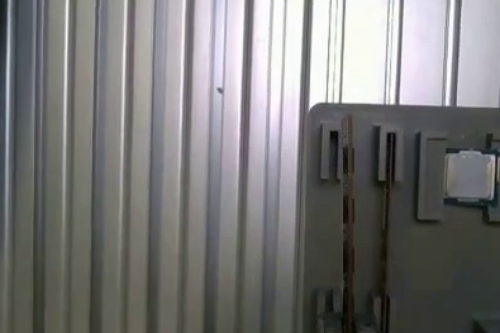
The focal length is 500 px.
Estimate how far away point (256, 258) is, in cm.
34.2
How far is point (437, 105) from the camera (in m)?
0.337
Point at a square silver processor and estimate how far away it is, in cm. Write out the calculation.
Position in the image: (468, 167)
Edge pixels: (444, 176), (495, 176)
Apparent span = 495 − 444 = 51 px
Physical span ≈ 3.2 cm
Depth = focal length × physical span / apparent span = 500 × 3.2 / 51 = 31.4 cm
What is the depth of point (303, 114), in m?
0.337
